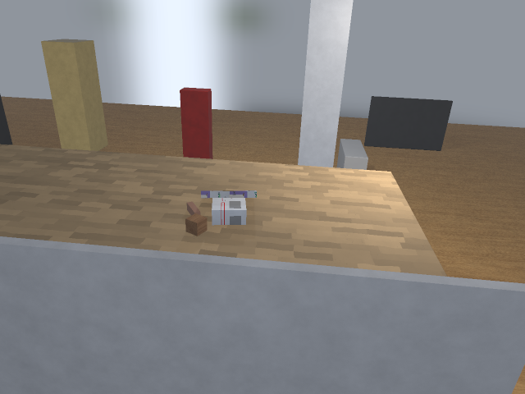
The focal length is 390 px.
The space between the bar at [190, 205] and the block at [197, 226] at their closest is 3.3 centimeters.
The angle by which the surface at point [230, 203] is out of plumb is 90 degrees.
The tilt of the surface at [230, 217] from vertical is 0 degrees.
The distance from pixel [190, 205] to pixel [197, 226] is 13.5 centimeters.
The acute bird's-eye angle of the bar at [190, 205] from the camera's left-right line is 62 degrees.
